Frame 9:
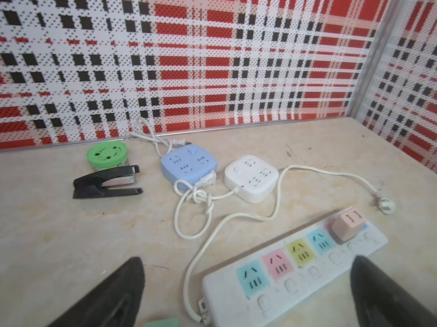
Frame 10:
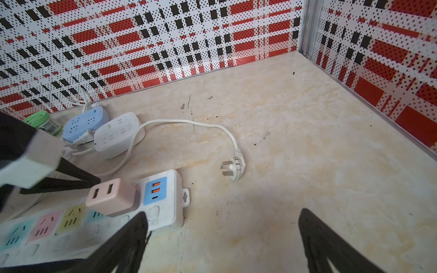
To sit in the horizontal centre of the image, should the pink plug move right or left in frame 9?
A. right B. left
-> B. left
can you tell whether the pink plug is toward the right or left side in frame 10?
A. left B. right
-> A. left
